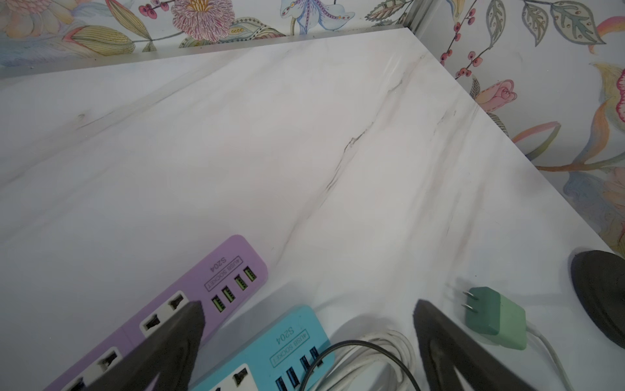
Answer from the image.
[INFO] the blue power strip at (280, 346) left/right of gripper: left
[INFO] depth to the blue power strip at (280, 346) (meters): 0.171
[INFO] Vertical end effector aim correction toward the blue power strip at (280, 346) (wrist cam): down
